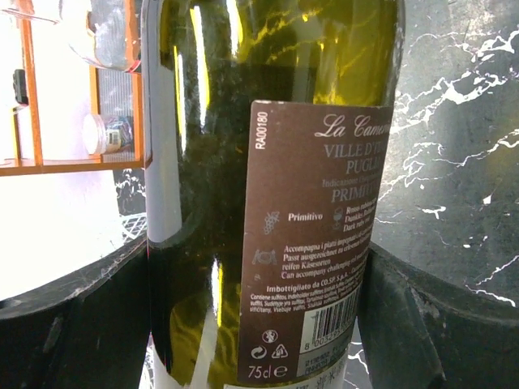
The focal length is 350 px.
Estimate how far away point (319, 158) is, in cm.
8.1
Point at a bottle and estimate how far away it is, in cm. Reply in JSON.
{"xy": [271, 73], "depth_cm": 7.7}
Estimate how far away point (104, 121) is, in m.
0.518
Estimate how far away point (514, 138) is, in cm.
21.5
